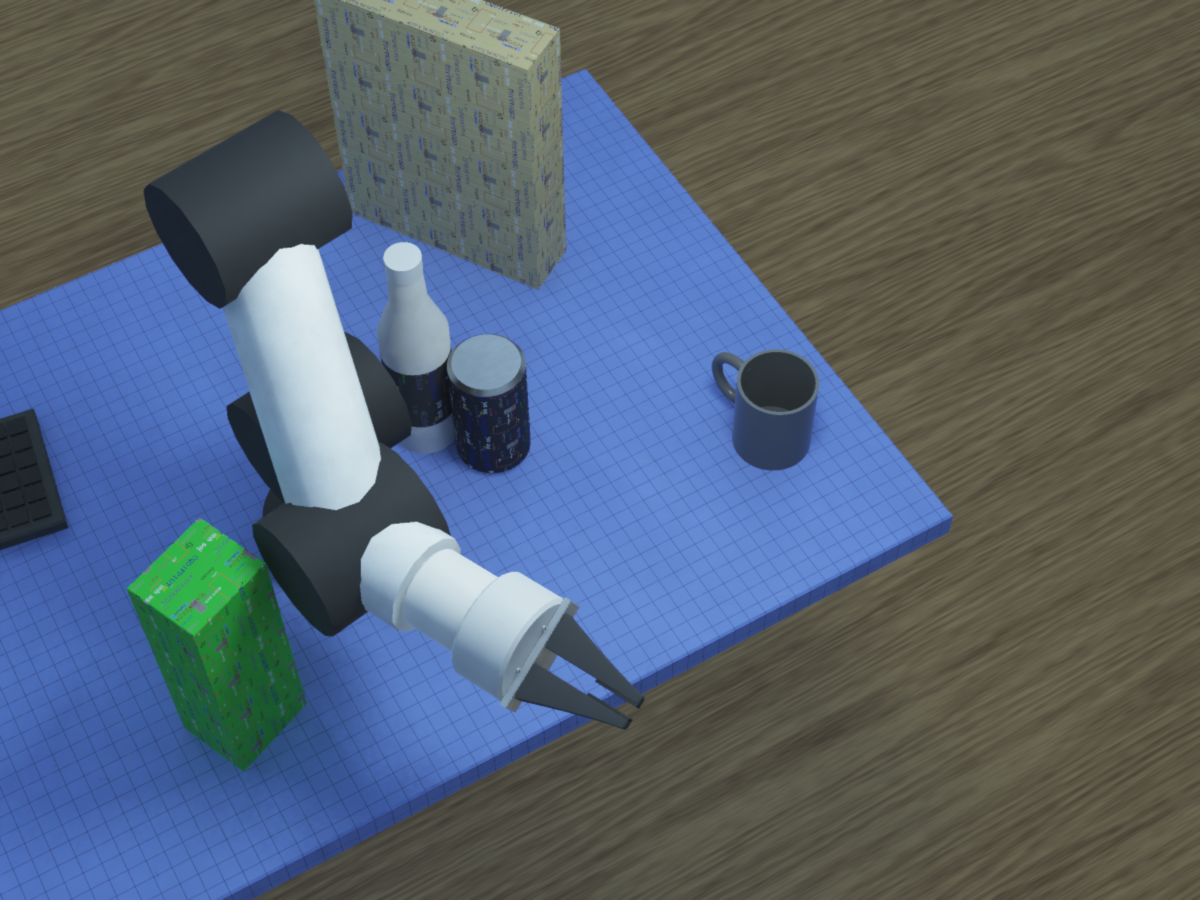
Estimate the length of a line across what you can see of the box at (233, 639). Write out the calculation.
True size ≈ 10.1 cm
Edges: (160, 670), (281, 620)
Size in the image = √((281 − 160)² + (670 − 620)²) = 131 px
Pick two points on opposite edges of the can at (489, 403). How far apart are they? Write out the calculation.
True size ≈ 6.4 cm
Edges: (451, 406), (527, 401)
Size in the image = √((527 − 451)² + (406 − 401)²) = 76 px
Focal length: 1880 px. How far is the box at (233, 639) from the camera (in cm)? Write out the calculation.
Depth = focal length × true size / size in the image = 1880 × 10.1 / 131 = 144.9 cm
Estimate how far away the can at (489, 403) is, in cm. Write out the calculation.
Depth = focal length × true size / size in the image = 1880 × 6.4 / 76 = 158.3 cm
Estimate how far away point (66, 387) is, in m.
1.71
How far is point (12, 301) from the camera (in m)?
2.86
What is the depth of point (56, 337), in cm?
173.9
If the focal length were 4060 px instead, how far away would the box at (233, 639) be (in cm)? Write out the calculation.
Depth = focal length × true size / size in the image = 4060 × 10.1 / 131 = 313.0 cm
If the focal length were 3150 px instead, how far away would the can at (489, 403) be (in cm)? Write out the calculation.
Depth = focal length × true size / size in the image = 3150 × 6.4 / 76 = 265.3 cm
